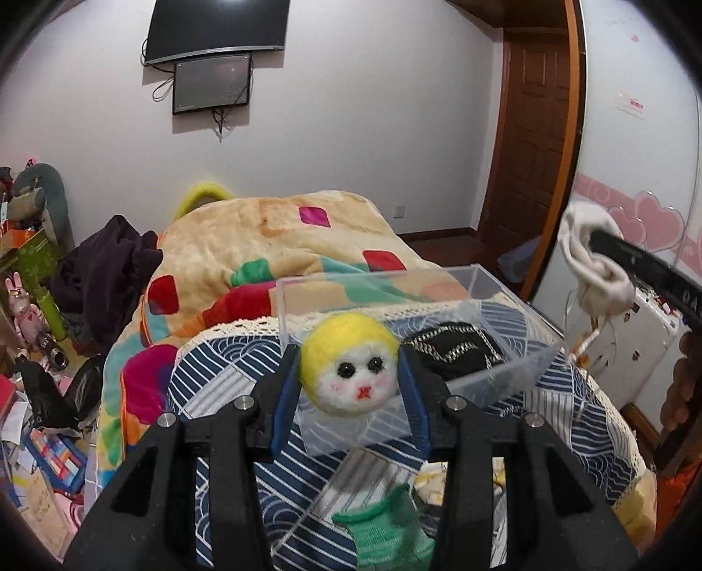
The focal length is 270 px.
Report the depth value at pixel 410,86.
The depth of pixel 410,86 is 1364 millimeters.
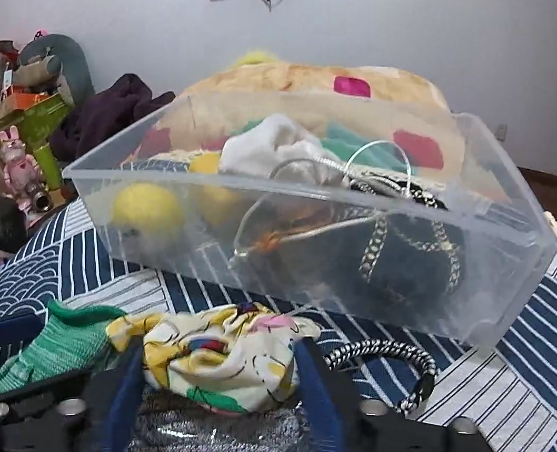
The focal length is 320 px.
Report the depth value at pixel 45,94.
The depth of pixel 45,94 is 1264 millimeters.
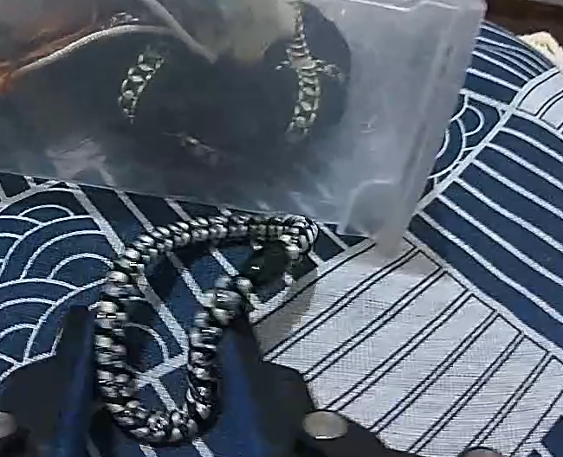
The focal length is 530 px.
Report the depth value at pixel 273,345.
The depth of pixel 273,345 is 127 millimeters.
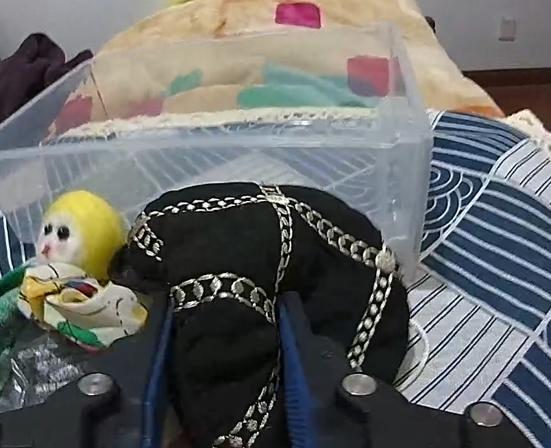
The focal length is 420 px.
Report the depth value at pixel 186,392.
The depth of pixel 186,392 is 98 millimeters.
